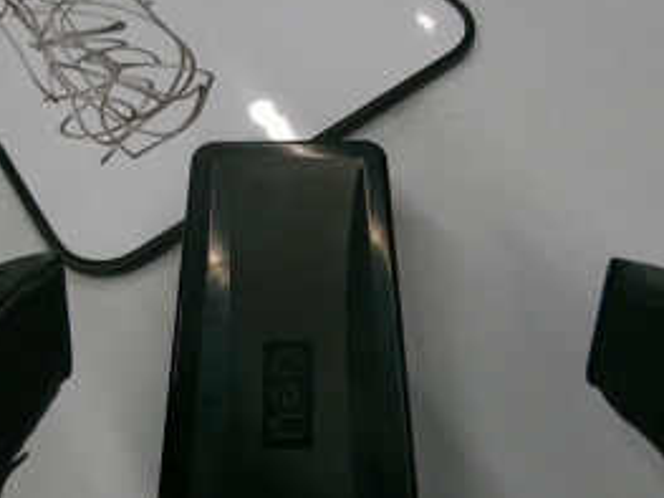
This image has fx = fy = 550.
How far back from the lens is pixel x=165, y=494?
Pixel x=165, y=494 sits 10.0 centimetres from the camera.
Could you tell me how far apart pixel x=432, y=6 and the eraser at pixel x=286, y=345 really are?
Going straight from pixel x=432, y=6 to the eraser at pixel x=286, y=345 covers 14.3 centimetres.
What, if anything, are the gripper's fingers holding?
Nothing; the fingers are open
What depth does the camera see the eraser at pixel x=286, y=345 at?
The eraser at pixel x=286, y=345 is at a depth of 11.4 centimetres.
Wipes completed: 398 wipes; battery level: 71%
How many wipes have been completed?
398 wipes
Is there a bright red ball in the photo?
No
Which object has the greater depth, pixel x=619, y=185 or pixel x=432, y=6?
Of pixel x=619, y=185 and pixel x=432, y=6, the one sitting further away is pixel x=432, y=6.
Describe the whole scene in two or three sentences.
A black block-shaped object with "deli" moulded into it sits in the middle of the view, between two dark gripper fingers at the left and right edges. Behind it is a white board with a black rim and rounded corners, covered in part by dark scribbles. Everything is set against a plain pale surface.
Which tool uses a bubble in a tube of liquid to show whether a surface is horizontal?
A spirit level
